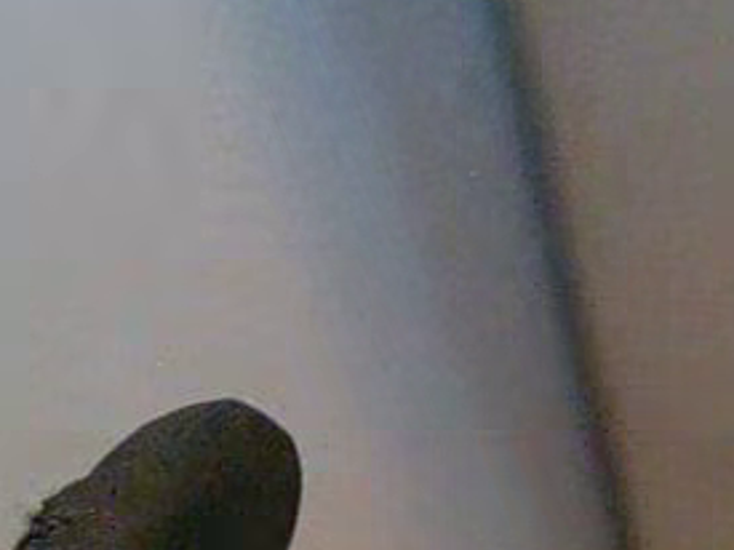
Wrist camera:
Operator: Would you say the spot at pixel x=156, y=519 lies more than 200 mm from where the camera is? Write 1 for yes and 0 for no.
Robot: 0
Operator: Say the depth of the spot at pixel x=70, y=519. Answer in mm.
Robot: The spot at pixel x=70, y=519 sits about 82 mm away.
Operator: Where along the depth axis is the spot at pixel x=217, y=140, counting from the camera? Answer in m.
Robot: I'd say 0.333 m.
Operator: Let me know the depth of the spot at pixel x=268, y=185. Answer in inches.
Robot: Roughly 13.8 in from the viewpoint.
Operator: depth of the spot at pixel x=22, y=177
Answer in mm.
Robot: Its depth is about 287 mm.
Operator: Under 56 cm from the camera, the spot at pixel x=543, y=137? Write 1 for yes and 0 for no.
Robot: 1
